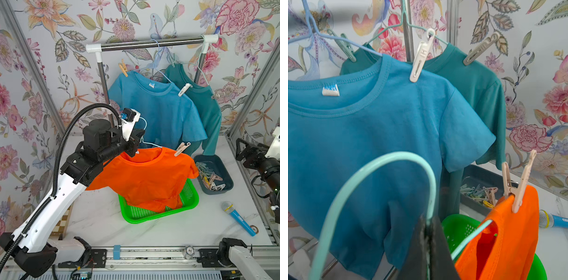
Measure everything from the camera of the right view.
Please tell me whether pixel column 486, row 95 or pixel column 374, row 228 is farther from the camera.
Pixel column 374, row 228.
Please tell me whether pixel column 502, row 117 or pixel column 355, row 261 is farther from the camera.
Pixel column 355, row 261.
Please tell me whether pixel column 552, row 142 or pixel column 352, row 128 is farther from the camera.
Pixel column 552, row 142.
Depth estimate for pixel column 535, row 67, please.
56.2 cm.
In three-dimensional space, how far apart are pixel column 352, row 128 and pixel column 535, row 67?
64.0 cm.
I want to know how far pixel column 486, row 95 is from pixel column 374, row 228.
44.7 cm.
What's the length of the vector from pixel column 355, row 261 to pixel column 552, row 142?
80.2 cm.
